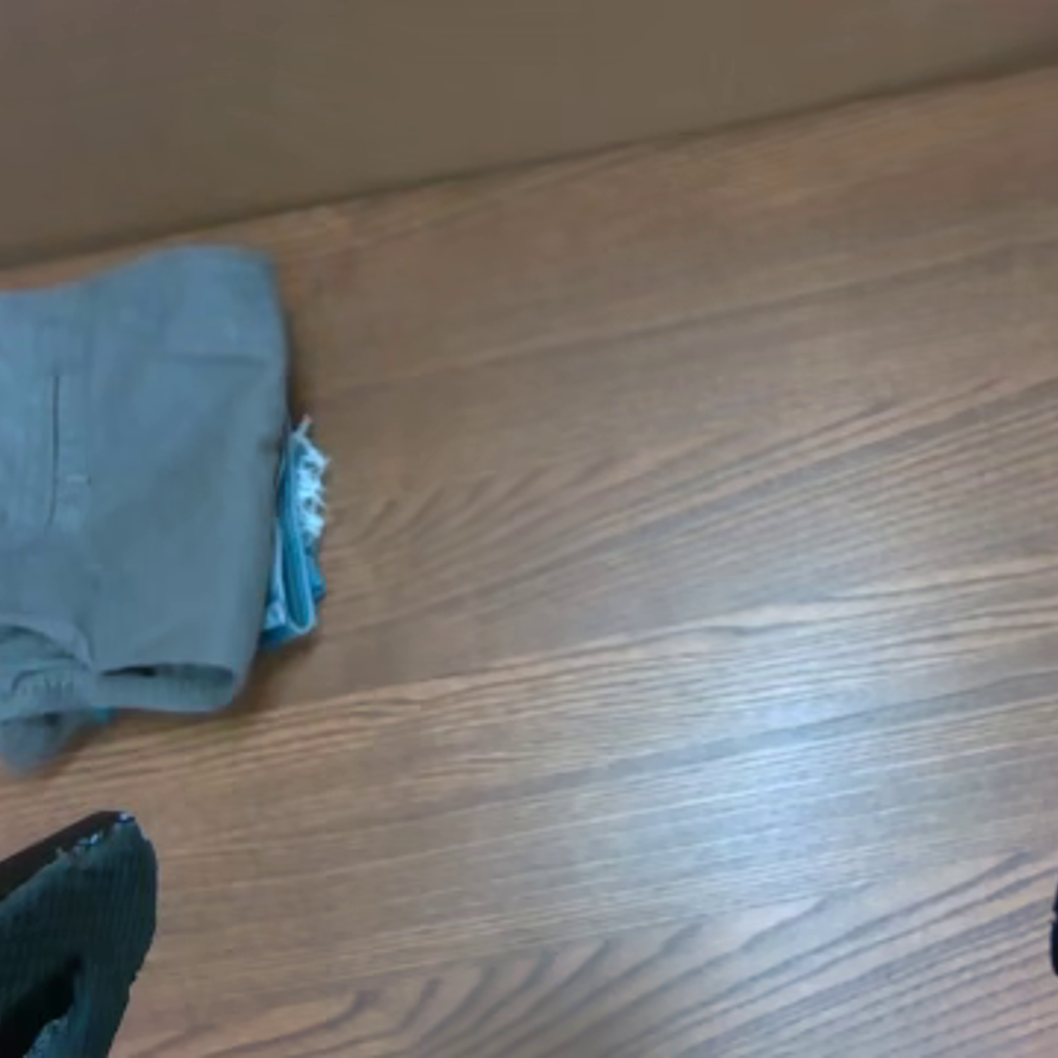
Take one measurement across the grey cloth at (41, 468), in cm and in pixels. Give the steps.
True size ~ 27.6 cm
Opposite edges: (7, 755), (64, 286)
Apparent size = sqrt((64 - 7)**2 + (755 - 286)**2) = 472 px
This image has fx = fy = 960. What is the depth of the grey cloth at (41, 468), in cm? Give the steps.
Distance from the camera = focal length * true size / apparent size = 960 * 27.6 / 472 = 56.1 cm
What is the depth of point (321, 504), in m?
0.613
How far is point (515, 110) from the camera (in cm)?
66.5
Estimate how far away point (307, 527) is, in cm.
58.6
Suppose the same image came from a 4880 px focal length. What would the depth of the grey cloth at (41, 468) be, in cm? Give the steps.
Distance from the camera = focal length * true size / apparent size = 4880 * 27.6 / 472 = 285.4 cm
